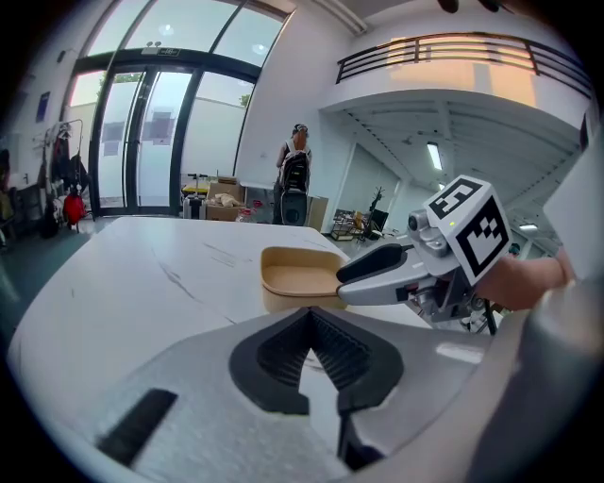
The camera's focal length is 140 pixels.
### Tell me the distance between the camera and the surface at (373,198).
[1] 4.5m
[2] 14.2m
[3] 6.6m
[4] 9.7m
1

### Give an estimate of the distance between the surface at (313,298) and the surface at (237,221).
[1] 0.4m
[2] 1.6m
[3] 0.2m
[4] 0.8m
2

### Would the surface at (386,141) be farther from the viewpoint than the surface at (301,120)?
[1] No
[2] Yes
2

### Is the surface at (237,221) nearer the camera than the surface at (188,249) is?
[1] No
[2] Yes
1

